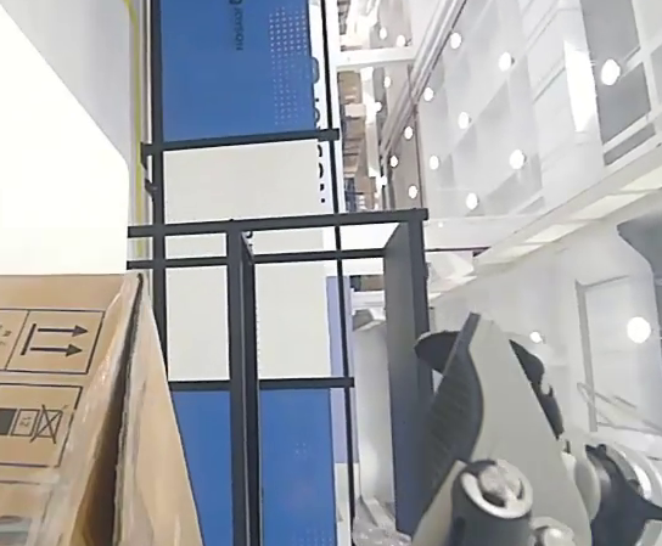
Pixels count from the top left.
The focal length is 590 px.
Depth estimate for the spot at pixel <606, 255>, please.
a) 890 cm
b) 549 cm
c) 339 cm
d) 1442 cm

b

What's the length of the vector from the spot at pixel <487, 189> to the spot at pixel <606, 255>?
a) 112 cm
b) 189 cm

a

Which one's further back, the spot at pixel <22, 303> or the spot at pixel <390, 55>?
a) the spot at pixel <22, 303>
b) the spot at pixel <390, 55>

b

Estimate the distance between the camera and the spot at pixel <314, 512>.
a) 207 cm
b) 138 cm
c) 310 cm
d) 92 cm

c

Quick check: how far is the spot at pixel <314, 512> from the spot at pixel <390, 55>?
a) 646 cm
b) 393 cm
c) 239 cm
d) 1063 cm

b

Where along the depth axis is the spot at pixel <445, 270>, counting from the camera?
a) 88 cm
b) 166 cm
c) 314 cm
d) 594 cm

d

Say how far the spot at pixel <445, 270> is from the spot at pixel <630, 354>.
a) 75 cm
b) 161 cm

b

